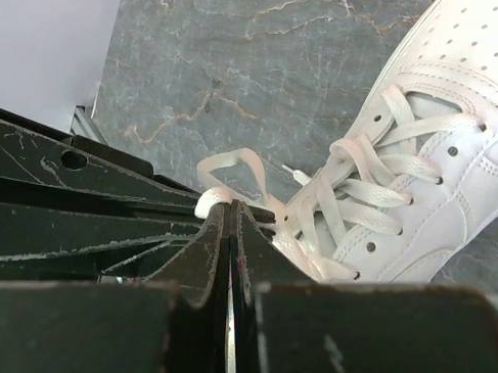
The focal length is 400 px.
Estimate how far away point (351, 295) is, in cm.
3.3
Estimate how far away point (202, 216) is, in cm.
15.2
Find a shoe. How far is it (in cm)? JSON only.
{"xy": [458, 129], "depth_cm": 15.7}
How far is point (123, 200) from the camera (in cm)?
15.3
